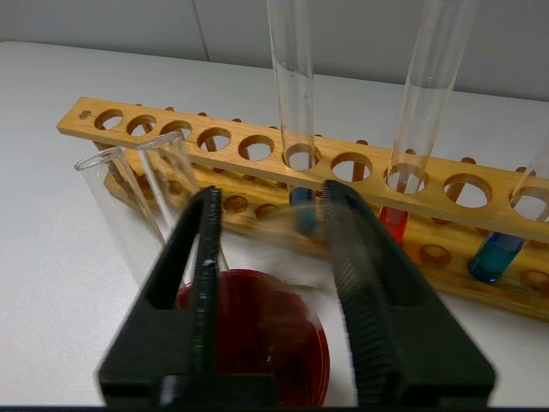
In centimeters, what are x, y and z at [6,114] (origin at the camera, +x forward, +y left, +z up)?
(43.7, 33.5, 11.4)

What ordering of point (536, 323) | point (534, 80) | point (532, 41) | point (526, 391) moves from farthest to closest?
point (534, 80) > point (532, 41) > point (536, 323) > point (526, 391)

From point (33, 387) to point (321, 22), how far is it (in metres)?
0.394

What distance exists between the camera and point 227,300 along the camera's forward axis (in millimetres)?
175

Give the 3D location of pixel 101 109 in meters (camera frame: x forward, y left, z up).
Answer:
(0.270, 0.130, 0.073)

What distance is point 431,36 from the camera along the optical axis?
132mm

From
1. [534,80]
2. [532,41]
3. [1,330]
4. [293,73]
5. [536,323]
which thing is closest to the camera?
[293,73]

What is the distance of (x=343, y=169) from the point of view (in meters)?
0.324

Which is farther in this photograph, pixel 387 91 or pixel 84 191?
pixel 387 91

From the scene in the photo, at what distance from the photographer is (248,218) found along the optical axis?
0.945 ft

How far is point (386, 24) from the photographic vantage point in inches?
13.94

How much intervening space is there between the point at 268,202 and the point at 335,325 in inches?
4.13

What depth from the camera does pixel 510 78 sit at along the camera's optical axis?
354 millimetres

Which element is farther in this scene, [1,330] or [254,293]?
[1,330]

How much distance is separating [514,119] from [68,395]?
41.5cm

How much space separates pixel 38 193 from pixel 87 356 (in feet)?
0.610

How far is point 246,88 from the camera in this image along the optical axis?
0.413 metres

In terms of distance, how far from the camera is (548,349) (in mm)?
231

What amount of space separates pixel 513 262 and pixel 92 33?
0.546 metres

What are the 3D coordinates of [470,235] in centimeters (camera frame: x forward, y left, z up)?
(26.3, -13.2, -2.0)

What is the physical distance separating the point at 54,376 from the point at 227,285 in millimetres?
164

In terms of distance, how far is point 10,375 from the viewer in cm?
24.0

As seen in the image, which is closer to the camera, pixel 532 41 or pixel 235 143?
pixel 235 143
